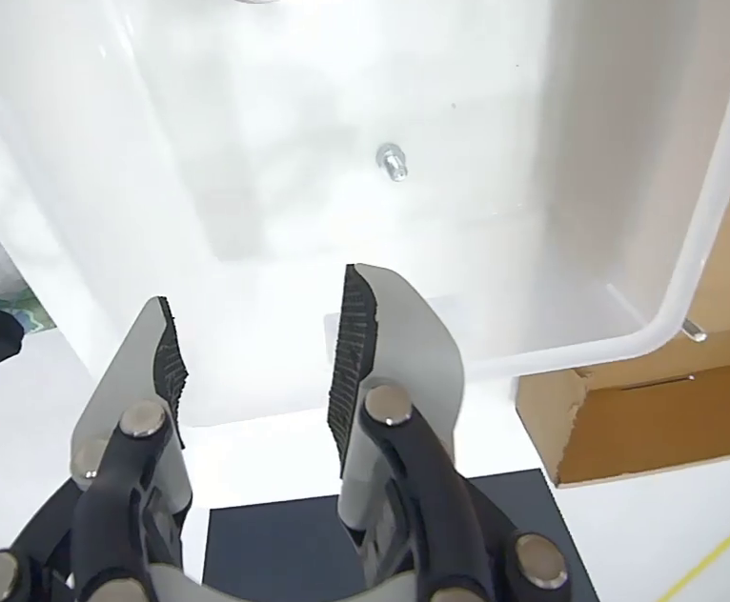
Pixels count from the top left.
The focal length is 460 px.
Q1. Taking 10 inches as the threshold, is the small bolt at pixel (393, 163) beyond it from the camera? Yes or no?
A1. no

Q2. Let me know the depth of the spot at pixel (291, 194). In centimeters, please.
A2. Roughly 22.4 centimeters from the viewpoint.

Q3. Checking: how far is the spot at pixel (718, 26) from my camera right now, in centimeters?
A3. Approximately 12.4 centimeters.

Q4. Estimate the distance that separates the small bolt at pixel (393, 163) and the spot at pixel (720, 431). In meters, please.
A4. I get 0.292 meters.

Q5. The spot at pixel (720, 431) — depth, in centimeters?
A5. 32.6 centimeters or so.

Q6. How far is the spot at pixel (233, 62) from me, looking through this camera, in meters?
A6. Depth: 0.183 meters.

